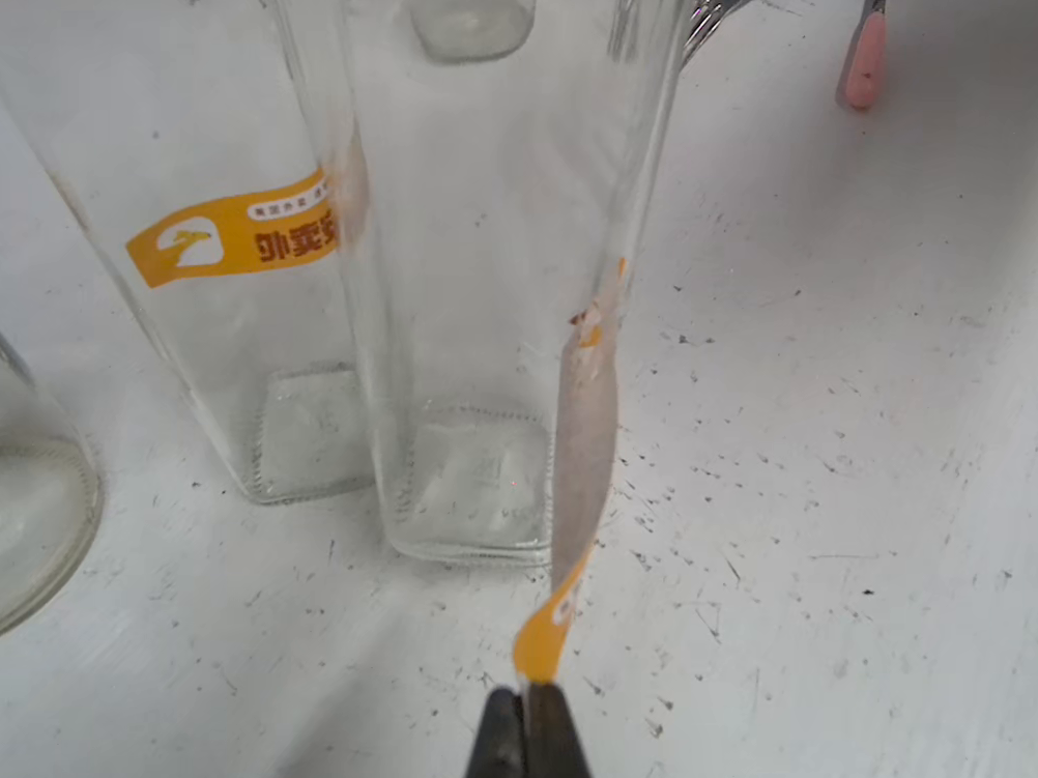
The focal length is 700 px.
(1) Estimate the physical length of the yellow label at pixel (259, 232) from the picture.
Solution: Approximately 4 cm.
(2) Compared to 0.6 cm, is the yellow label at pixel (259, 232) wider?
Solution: yes
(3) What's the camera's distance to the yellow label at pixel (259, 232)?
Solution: Somewhere near 15 cm.
